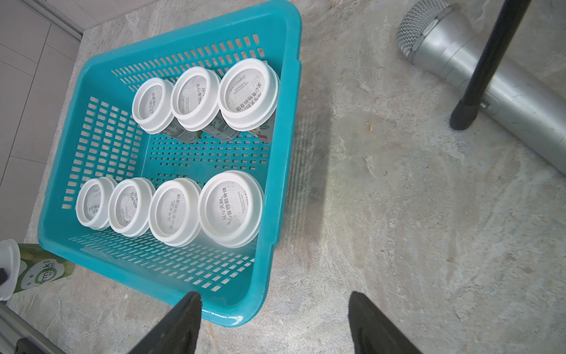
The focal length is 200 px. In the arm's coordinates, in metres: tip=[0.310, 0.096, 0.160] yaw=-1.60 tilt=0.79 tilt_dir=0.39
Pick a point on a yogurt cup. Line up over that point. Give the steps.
Yogurt cup: pixel (152, 113)
Where the gripper would land: (324, 265)
Gap right in the image ≈ -0.213 m
Gap up in the image ≈ 0.183 m
Image right, in the arm's axes = (cos(yaw), sin(yaw)) = (cos(-1.60), sin(-1.60)) = (-0.029, -1.000)
Image up, in the arm's axes = (-sin(yaw), cos(yaw)) = (1.000, -0.029)
Move = gap right × image right + gap up × image up = -0.213 × (-0.029, -1.000) + 0.183 × (1.000, -0.029) = (0.189, 0.208) m
New position = tip + move = (0.310, 0.096) + (0.189, 0.208) = (0.499, 0.304) m
Distance to move = √(0.189² + 0.208²) = 0.281 m
Lined up to begin with (within 0.02 m)? 0.281 ≥ 0.02, so no
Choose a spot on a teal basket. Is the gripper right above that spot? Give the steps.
Teal basket: pixel (105, 146)
Where the gripper would land: (324, 265)
Gap right in the image ≈ -0.343 m
Gap up in the image ≈ 0.164 m
Image right, in the arm's axes = (cos(yaw), sin(yaw)) = (cos(-1.60), sin(-1.60)) = (-0.029, -1.000)
Image up, in the arm's axes = (-sin(yaw), cos(yaw)) = (1.000, -0.029)
Move = gap right × image right + gap up × image up = -0.343 × (-0.029, -1.000) + 0.164 × (1.000, -0.029) = (0.174, 0.338) m
New position = tip + move = (0.310, 0.096) + (0.174, 0.338) = (0.484, 0.434) m
Distance to move = √(0.174² + 0.338²) = 0.380 m
Lined up (within 0.02 m)? 0.380 ≥ 0.02, so no
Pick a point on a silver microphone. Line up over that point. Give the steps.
Silver microphone: pixel (441, 43)
Where the gripper would land: (324, 265)
Gap right in the image ≈ 0.124 m
Gap up in the image ≈ 0.195 m
Image right, in the arm's axes = (cos(yaw), sin(yaw)) = (cos(-1.60), sin(-1.60)) = (-0.029, -1.000)
Image up, in the arm's axes = (-sin(yaw), cos(yaw)) = (1.000, -0.029)
Move = gap right × image right + gap up × image up = 0.124 × (-0.029, -1.000) + 0.195 × (1.000, -0.029) = (0.191, -0.130) m
New position = tip + move = (0.310, 0.096) + (0.191, -0.130) = (0.501, -0.034) m
Distance to move = √(0.191² + (-0.130)²) = 0.231 m
Lined up to begin with (within 0.02 m)? 0.231 ≥ 0.02, so no
